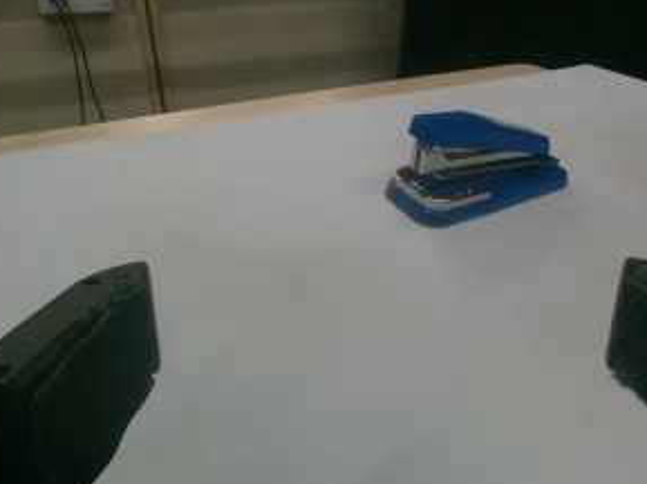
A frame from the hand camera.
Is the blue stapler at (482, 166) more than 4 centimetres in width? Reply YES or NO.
YES
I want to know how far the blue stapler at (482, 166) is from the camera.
32.2 centimetres
